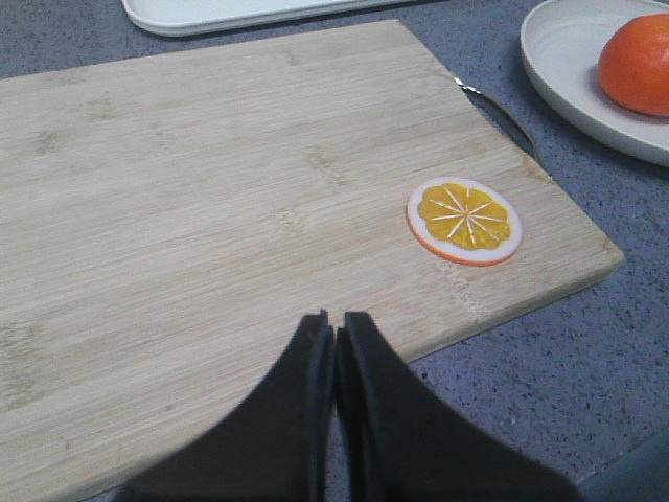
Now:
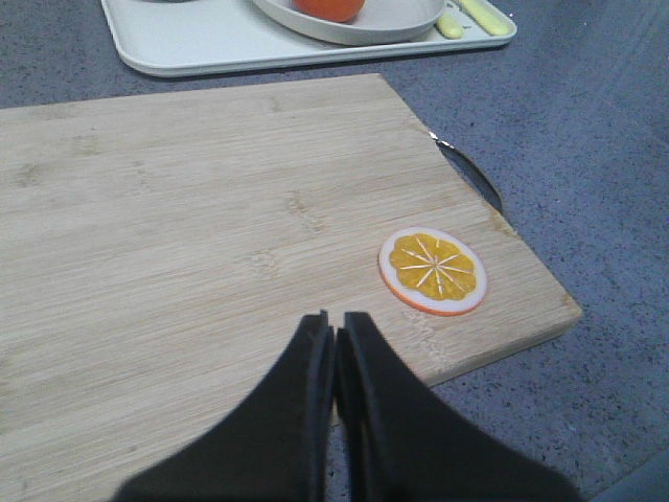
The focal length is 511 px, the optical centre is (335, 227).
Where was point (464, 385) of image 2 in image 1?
[501, 335]
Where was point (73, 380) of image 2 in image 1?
[106, 342]
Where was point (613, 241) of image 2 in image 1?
[653, 182]
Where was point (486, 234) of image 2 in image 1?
[519, 181]
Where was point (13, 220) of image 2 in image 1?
[34, 187]
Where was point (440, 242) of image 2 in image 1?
[470, 191]
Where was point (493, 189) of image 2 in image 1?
[525, 135]
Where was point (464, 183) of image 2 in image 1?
[493, 129]
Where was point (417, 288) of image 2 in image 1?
[448, 239]
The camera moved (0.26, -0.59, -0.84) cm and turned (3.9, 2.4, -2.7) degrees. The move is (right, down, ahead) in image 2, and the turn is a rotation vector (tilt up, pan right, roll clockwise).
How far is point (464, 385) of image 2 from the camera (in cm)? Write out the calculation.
Match in image 1: (501, 335)
Lens distortion: small
Corrected for the turn = (501, 335) rotated by (-3.9, -2.4, 2.7) degrees = (474, 378)
Parallax in x = 474 - 464 = 10 px
Pixels from centre = 474 - 335 = 139 px
Depth = (focal length × move right - pixels from centre × move ahead) / parallax = (511 × 0.26 - 139 × (-0.84)) / 10 = (132.86 - (-116.76)) / 10 = 249.62 / 10 = 25.0 cm
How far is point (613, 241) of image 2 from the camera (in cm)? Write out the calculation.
Match in image 1: (653, 182)
Lens distortion: small
Corrected for the turn = (653, 182) rotated by (-3.9, -2.4, 2.7) degrees = (624, 232)
Parallax in x = 624 - 613 = 11 px
Pixels from centre = 624 - 335 = 289 px
Depth = (focal length × move right - pixels from centre × move ahead) / parallax = (511 × 0.26 - 289 × (-0.84)) / 11 = (132.86 - (-242.76)) / 11 = 375.62 / 11 = 34.1 cm
